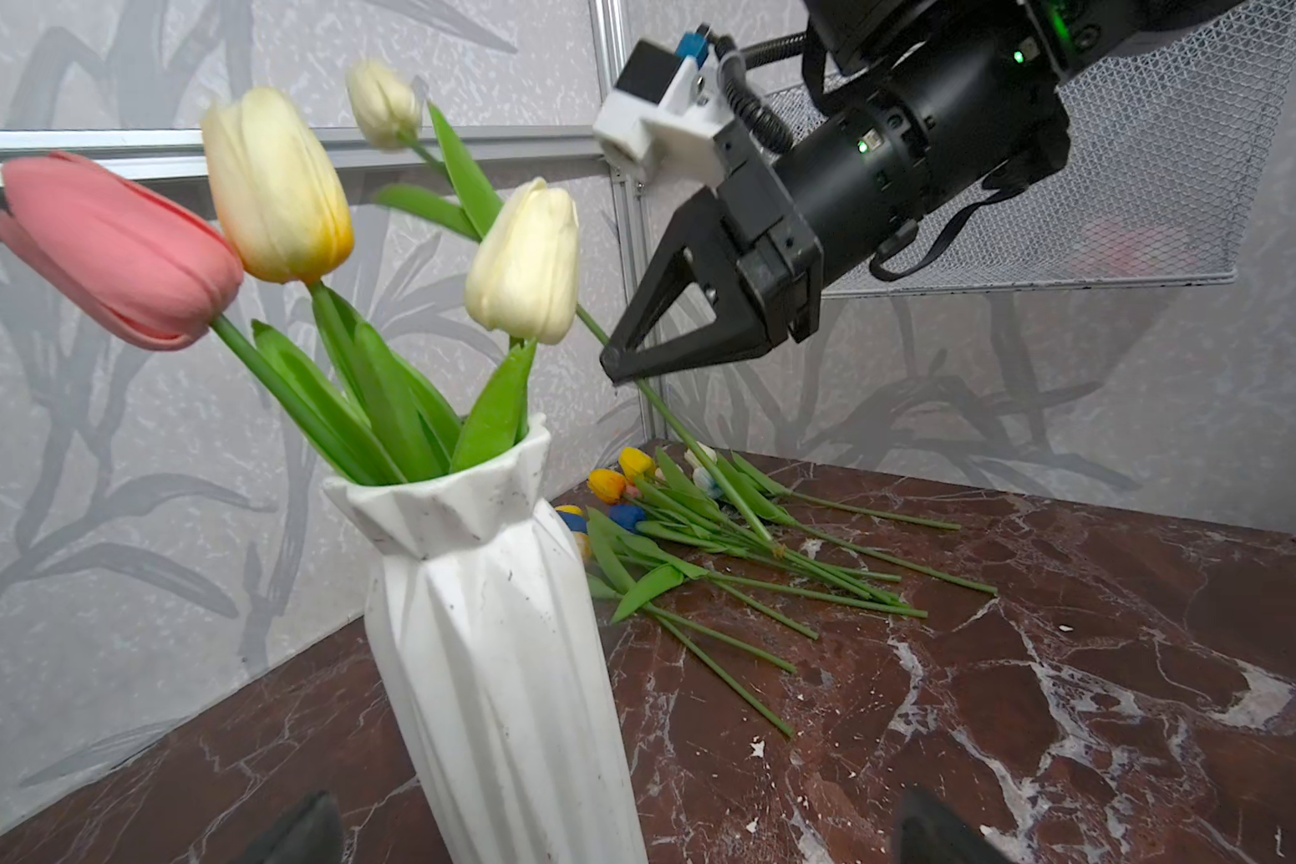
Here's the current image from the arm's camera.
Prompt: In a copy of this image mirrored top-to-bottom, is the pink artificial tulip at 131,256 to the left or right of the yellow tulip at 632,461?
Response: left

Prompt: Using a camera frame where z increases straight out from the lens, is the z value of the cream tulip at 282,206 smaller than that of the yellow tulip at 632,461?
Response: yes

Prompt: Which way should the gripper drift, left or right, to steer clear of the cream tulip at 282,206?
Response: right

Prompt: Would the pink artificial tulip at 131,256 have to move rightward in the picture to reach its centre?
Response: yes

Prompt: A rope from the camera is just long enough to reach the white faceted vase at 482,621. Would it reach the yellow tulip at 632,461 too?
Response: no

Prompt: Which way should I push the cream tulip at 282,206 to get it closer to the yellow tulip at 632,461: right or left, from the camera's view?
Response: right

